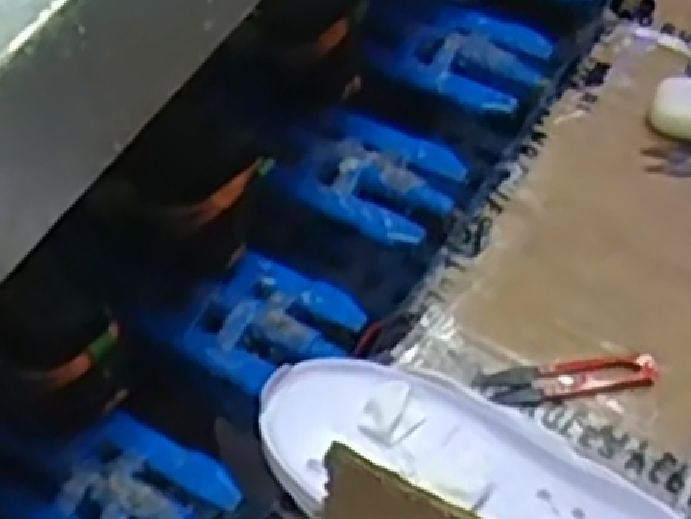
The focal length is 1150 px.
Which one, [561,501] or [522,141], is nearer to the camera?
[561,501]

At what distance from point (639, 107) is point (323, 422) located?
351mm

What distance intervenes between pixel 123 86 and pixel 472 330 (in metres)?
0.369

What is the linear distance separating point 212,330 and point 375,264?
10.33 inches

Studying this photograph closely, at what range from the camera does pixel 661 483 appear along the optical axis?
2.092ft

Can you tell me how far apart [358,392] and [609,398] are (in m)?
0.160

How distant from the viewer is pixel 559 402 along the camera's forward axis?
0.664m

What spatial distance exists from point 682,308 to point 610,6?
0.267 meters

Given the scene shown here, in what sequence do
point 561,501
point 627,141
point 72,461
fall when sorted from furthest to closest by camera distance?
point 627,141, point 72,461, point 561,501

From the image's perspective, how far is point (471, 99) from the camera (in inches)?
33.73

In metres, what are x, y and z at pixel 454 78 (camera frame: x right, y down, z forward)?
(0.083, -0.136, 0.860)

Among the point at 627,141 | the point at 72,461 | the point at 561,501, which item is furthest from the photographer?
the point at 627,141

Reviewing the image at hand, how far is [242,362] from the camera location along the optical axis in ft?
2.398

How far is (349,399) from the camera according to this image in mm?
594

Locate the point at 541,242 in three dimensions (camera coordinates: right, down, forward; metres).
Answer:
(0.126, -0.011, 0.732)

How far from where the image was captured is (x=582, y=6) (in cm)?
91.4

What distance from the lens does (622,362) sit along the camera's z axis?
0.673 m

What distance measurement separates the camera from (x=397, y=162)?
0.809 meters

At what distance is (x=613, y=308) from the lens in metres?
0.706

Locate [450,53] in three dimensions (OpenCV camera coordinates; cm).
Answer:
(8.1, -15.9, 87.7)

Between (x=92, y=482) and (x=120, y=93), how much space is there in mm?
356

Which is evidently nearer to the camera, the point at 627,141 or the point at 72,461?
the point at 72,461
